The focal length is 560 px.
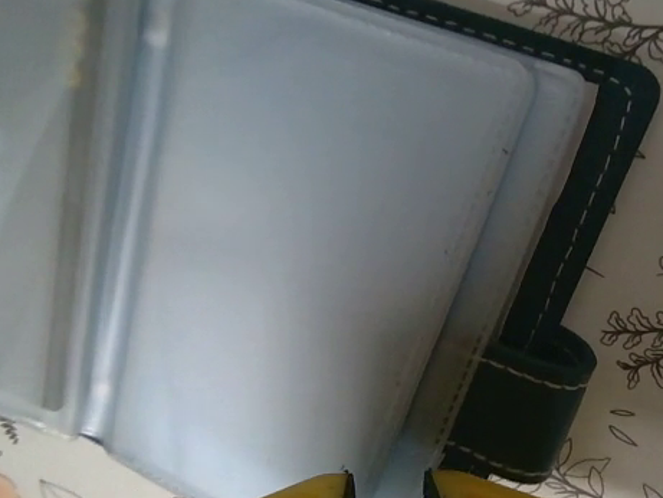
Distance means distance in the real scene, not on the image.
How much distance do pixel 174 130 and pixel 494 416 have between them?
2.71 inches

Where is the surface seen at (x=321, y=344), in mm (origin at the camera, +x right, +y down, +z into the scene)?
(-2, 16, 93)

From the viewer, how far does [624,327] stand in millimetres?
89

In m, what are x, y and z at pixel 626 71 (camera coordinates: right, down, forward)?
(0.042, -0.025, 0.078)

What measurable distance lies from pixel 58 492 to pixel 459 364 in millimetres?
108

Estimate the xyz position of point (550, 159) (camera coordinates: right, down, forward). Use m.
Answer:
(0.031, -0.013, 0.077)

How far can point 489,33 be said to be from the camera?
82 mm

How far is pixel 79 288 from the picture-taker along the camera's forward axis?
0.108 meters

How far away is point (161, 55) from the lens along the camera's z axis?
9.4 cm

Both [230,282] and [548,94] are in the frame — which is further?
[230,282]

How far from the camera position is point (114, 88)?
0.318ft

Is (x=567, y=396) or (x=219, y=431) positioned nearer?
(x=567, y=396)

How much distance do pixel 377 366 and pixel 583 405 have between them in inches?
1.48

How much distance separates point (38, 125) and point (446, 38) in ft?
0.233

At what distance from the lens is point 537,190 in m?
0.078

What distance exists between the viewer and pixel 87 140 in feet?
0.329

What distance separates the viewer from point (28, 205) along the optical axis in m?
0.107

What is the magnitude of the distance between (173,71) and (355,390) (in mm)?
59

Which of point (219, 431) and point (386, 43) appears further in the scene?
point (219, 431)

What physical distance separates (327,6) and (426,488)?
74 millimetres

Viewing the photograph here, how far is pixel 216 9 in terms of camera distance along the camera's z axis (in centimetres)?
9.0
